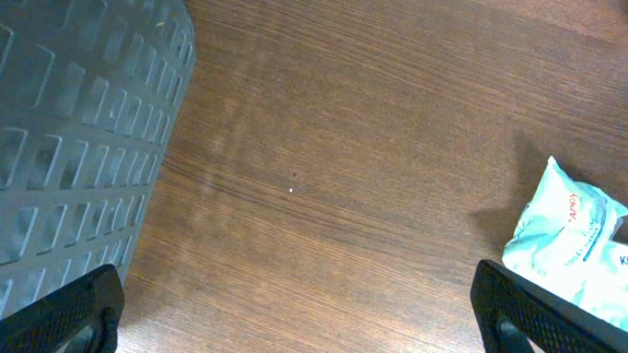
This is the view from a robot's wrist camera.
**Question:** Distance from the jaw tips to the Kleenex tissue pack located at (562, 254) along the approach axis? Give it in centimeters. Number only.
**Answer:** 16.1

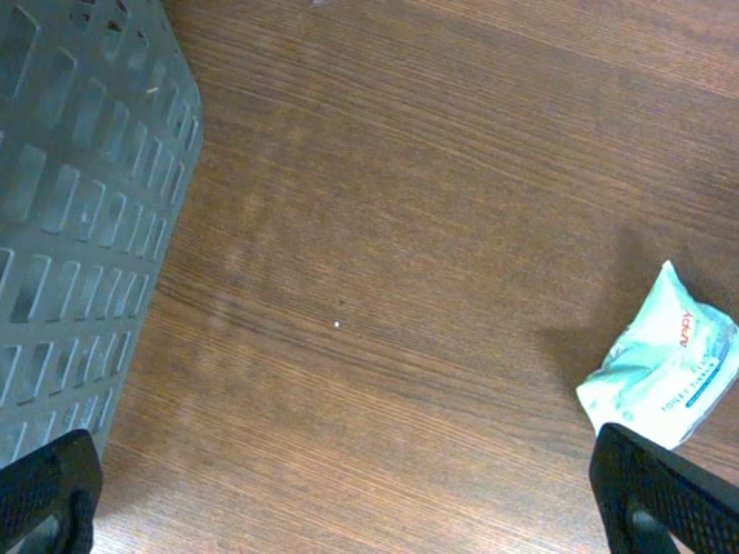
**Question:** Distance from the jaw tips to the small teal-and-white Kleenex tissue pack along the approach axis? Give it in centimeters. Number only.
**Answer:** 18.2

